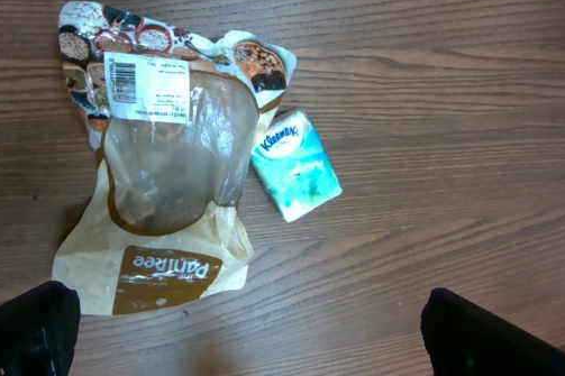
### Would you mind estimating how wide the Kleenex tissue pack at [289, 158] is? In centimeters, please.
5.2 cm

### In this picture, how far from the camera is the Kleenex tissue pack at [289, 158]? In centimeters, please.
27.3 cm

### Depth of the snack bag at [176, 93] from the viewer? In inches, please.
8.7 in

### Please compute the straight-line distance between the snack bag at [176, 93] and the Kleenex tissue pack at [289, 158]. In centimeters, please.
9.8 cm

